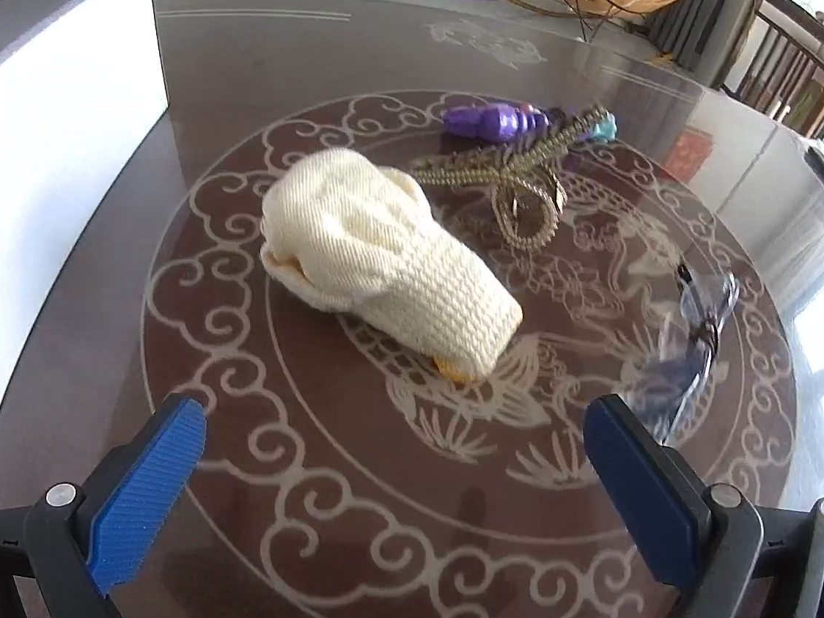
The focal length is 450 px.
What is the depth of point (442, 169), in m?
0.231
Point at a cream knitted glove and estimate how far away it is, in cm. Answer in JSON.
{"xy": [355, 241], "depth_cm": 15.5}
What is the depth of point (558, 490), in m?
0.147
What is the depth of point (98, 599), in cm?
4.0
